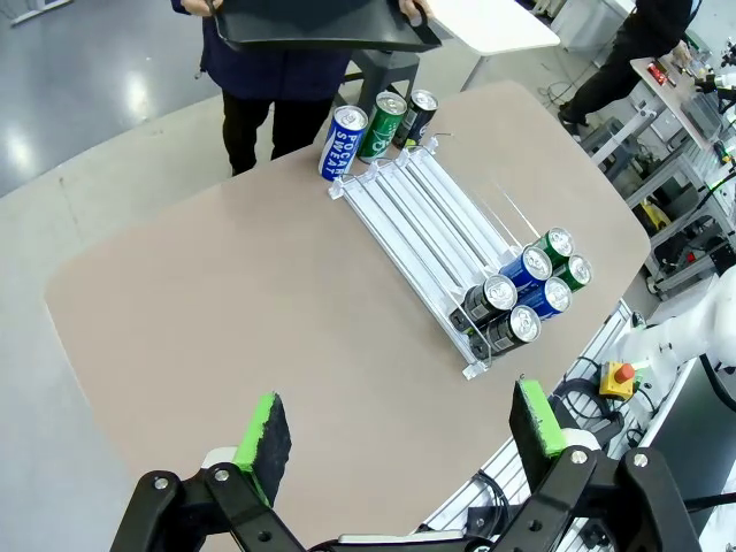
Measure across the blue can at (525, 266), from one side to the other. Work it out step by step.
Actual span ≈ 4.9 cm
Opposite edges: (517, 257), (540, 283)
Span in the image = √((540 − 517)² + (283 − 257)²) = 35 px
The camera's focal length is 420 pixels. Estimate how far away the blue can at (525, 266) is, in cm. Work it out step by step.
Distance = focal length × actual span ÷ span in the image = 420 × 4.9 ÷ 35 = 58.8 cm
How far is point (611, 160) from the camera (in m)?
2.226
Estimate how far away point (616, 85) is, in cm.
185.6
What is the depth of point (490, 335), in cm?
57.1
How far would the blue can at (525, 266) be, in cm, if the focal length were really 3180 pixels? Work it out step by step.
Distance = focal length × actual span ÷ span in the image = 3180 × 4.9 ÷ 35 = 445.2 cm
